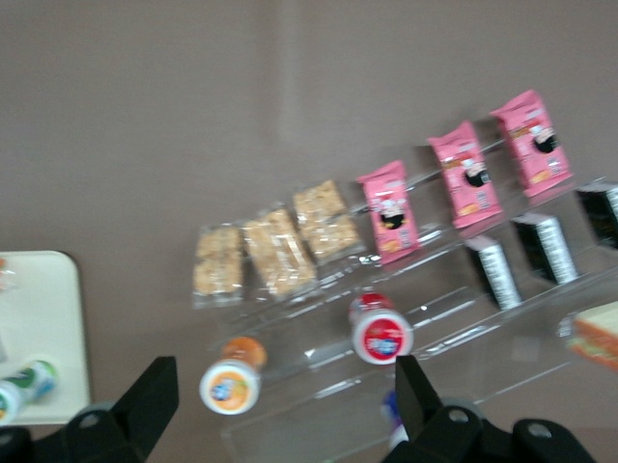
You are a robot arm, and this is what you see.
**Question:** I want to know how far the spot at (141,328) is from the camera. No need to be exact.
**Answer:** Looks like 56 cm.

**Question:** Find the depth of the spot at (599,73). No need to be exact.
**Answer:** About 51 cm from the camera.

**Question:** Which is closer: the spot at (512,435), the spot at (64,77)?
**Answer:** That would be the spot at (512,435).

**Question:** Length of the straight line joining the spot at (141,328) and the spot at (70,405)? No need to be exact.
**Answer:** approx 17 cm

